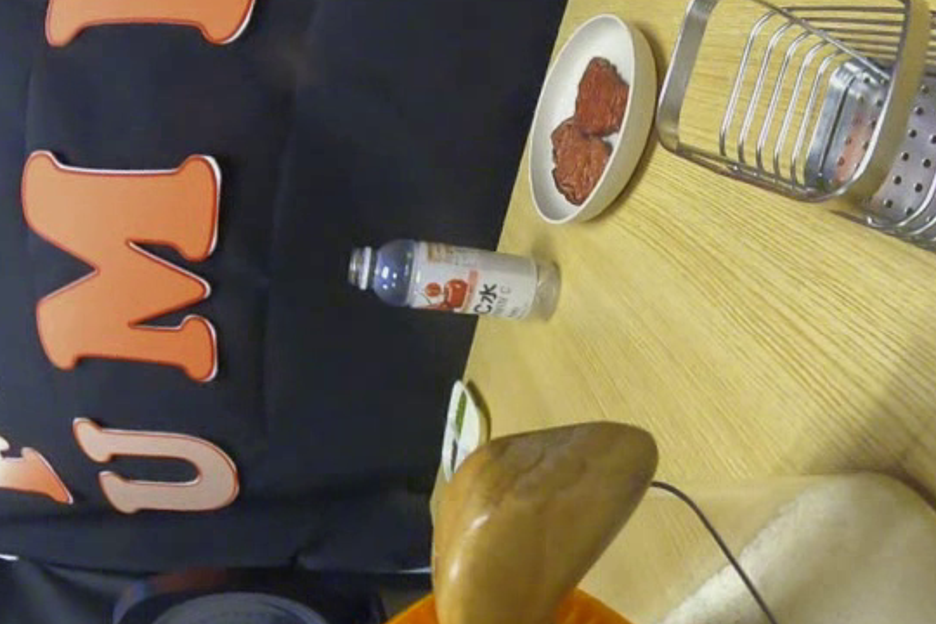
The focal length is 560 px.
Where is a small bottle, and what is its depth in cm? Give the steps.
Position in the image: (416, 274)
Edge pixels: (351, 265), (557, 292)
Size in the image = √((557 − 351)² + (292 − 265)²) = 208 px
True size ≈ 17.9 cm
Distance = focal length × true size ÷ size in the image = 560 × 17.9 ÷ 208 = 48.2 cm
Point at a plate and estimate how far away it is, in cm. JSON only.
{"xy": [609, 40], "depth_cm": 39.4}
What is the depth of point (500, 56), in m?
0.59
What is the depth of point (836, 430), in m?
0.20
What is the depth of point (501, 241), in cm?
70.5
